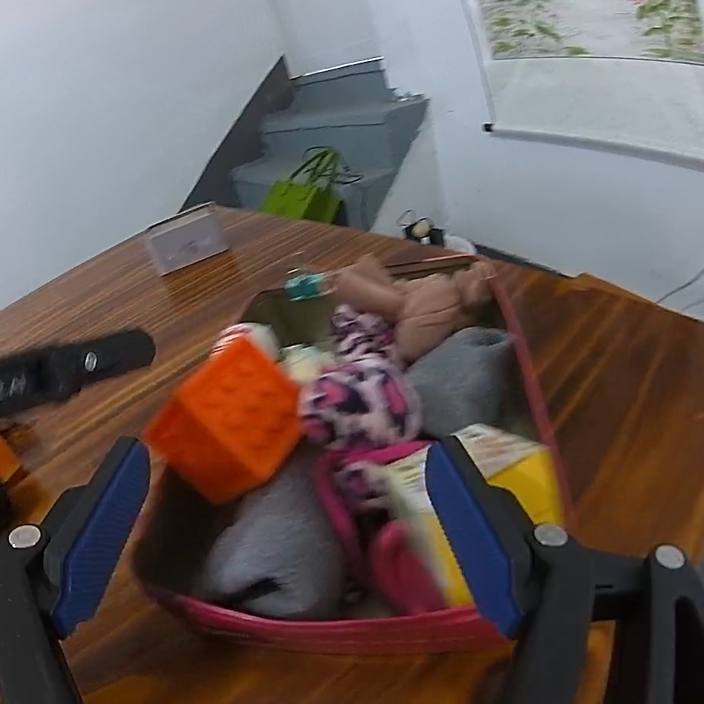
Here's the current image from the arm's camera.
[request] If I want to set a napkin beside the grey fuzzy toy located at (458, 380) on the side away from the orange embossed cube located at (227, 427), which side of the grey fuzzy toy located at (458, 380) is that in the image, left or right?
[reply] right
[request] From the camera's view, to catch the orange embossed cube located at (227, 427) before it topples sideways into the grey fuzzy toy located at (458, 380), put the support on its left or right side?
[reply] right
[request] To shove the small grey box located at (185, 240) toward the middle of the image, which side of it do you press on, right or left?
[reply] left
